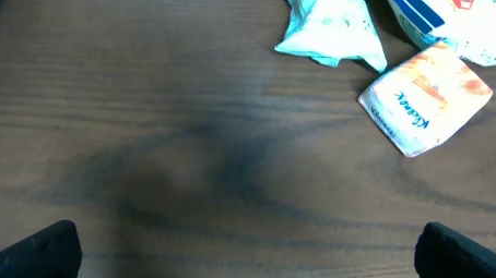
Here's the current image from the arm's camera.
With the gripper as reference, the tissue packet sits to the right.
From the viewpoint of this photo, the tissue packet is 235mm away.
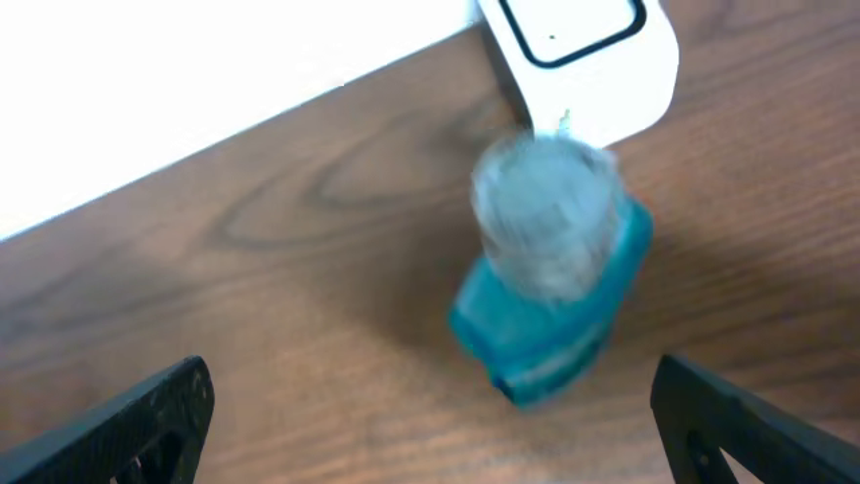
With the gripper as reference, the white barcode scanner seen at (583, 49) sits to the right.
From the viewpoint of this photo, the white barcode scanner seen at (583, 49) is 238mm away.
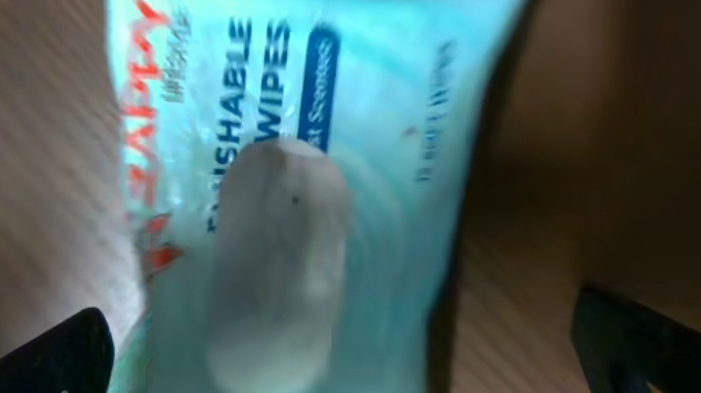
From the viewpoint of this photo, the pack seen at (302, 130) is 98mm away.
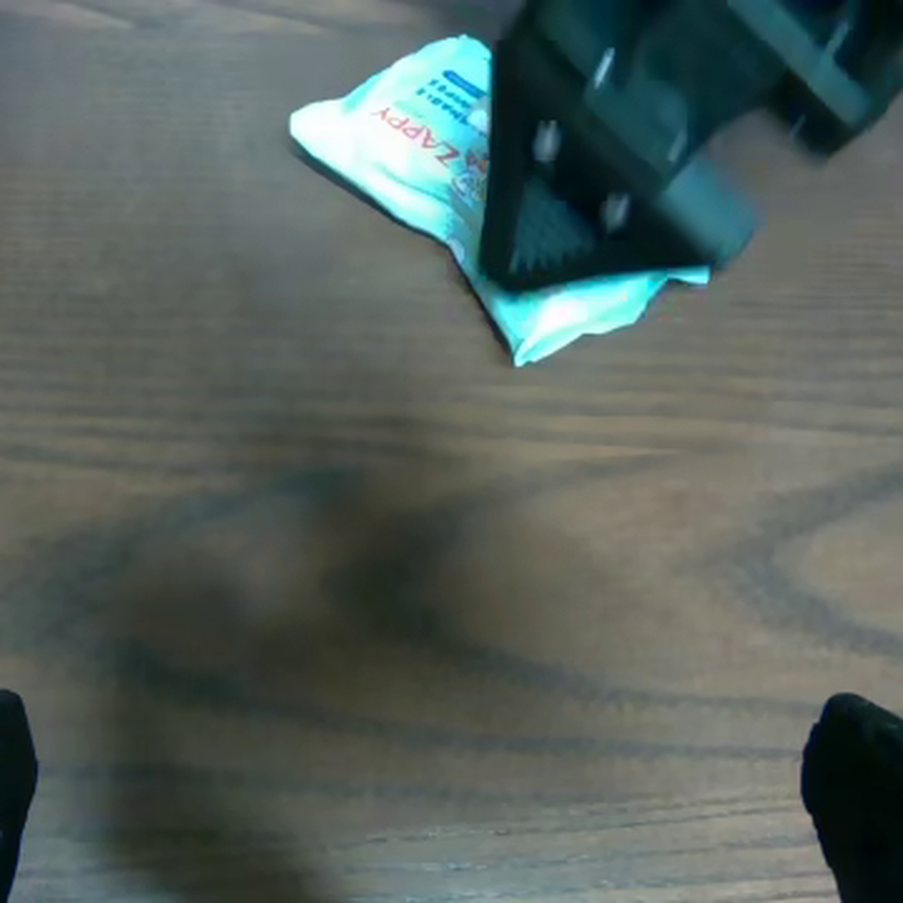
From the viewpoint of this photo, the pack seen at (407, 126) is 256mm away.
